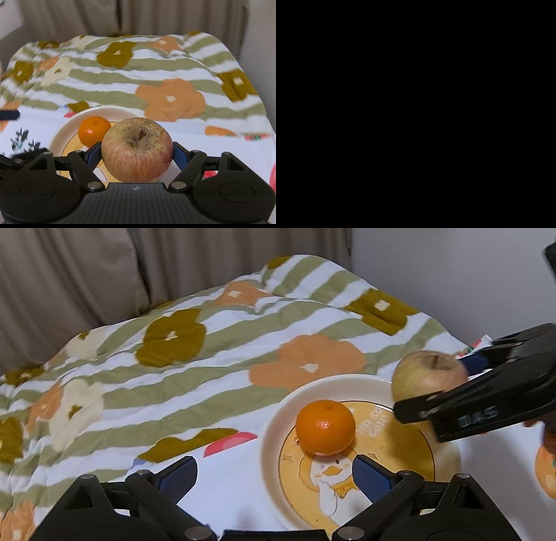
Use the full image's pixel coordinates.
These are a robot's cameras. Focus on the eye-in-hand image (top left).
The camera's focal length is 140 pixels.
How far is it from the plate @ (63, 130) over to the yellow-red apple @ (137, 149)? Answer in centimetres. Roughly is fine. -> 20 centimetres
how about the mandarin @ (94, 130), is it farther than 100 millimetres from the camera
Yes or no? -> yes
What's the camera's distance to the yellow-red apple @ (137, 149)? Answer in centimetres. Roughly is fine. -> 11 centimetres
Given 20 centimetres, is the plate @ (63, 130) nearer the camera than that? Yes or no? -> no
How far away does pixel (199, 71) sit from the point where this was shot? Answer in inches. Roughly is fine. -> 24 inches
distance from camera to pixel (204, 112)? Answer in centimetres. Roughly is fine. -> 50 centimetres
